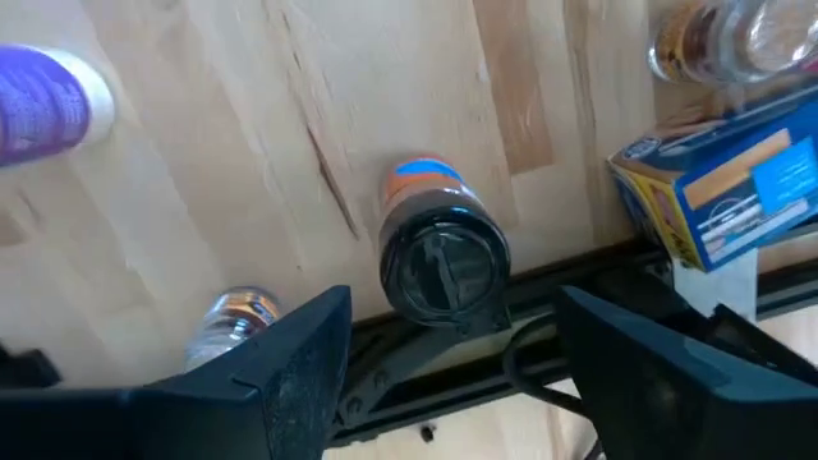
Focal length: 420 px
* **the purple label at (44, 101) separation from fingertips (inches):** 7
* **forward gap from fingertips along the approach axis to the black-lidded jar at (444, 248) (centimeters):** 3
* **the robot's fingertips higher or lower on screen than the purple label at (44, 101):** lower
